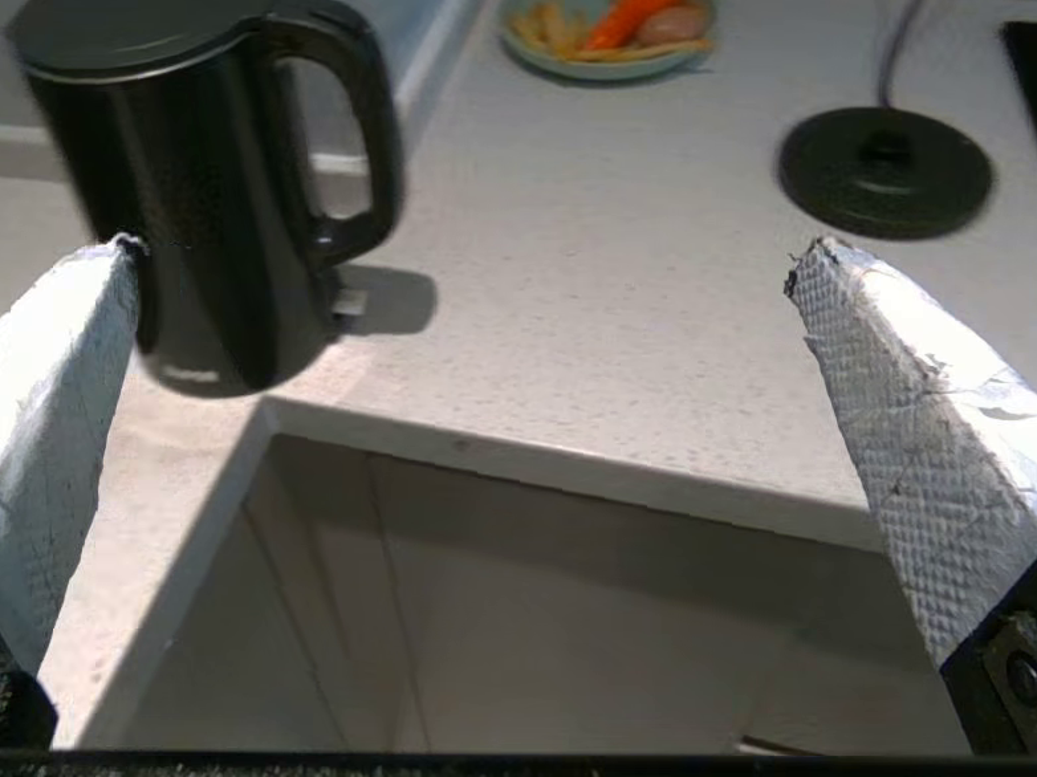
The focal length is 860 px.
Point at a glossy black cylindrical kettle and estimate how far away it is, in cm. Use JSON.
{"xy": [154, 43], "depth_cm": 39.8}
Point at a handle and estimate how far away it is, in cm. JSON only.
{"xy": [318, 29], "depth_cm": 40.2}
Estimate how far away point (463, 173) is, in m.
0.690
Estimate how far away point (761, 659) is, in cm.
63.7
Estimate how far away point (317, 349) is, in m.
0.557
